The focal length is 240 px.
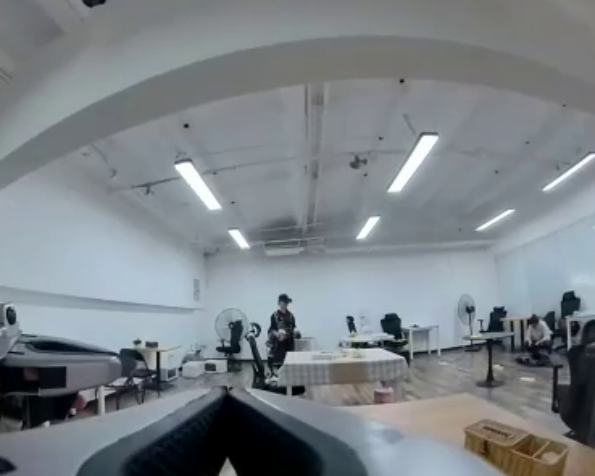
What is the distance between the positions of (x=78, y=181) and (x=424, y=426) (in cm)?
428.1

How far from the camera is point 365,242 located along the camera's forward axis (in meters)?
6.661

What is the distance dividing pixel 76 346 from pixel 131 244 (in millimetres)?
4313

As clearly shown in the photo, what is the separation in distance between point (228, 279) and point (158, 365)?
3.312 metres

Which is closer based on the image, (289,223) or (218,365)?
(218,365)

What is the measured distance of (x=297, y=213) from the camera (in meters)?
5.736

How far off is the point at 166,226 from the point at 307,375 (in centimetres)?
423.6

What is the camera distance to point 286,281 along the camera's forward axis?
6576 millimetres

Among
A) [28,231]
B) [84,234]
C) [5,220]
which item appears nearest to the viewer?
[5,220]

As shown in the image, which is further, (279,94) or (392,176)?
(392,176)

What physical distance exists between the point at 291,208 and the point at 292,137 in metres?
2.152

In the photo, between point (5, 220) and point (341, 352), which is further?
point (341, 352)

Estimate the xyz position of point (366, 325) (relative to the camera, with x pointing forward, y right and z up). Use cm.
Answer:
(637.7, 192.3, -226.1)

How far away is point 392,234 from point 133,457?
7.169 metres

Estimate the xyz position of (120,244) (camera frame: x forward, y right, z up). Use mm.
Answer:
(3289, -2868, -32)

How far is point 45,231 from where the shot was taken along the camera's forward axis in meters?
1.920

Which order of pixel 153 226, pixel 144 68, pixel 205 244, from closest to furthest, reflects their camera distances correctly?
pixel 144 68 → pixel 153 226 → pixel 205 244

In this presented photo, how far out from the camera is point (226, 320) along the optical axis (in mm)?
5531

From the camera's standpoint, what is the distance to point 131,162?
2998 mm

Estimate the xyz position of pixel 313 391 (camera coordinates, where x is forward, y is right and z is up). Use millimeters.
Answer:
(3721, 388, -2564)

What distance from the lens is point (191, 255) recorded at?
582.0 cm

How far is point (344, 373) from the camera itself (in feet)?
7.701

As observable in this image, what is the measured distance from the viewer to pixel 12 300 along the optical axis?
1390 mm
